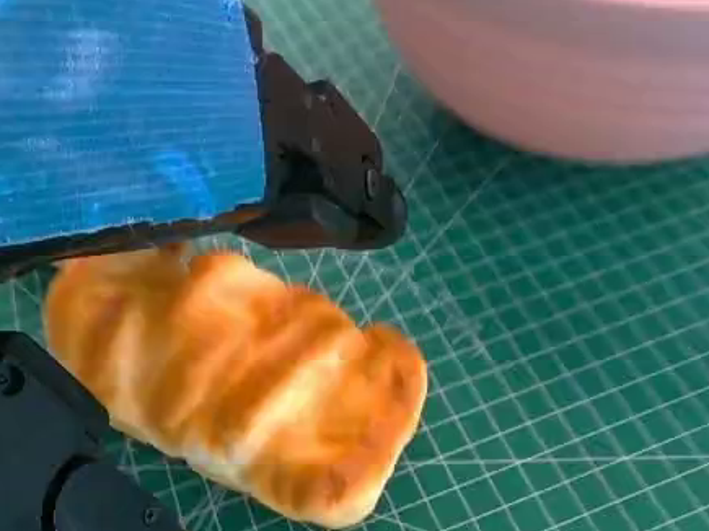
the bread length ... 4 inches
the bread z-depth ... 6 inches
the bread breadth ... 2 inches
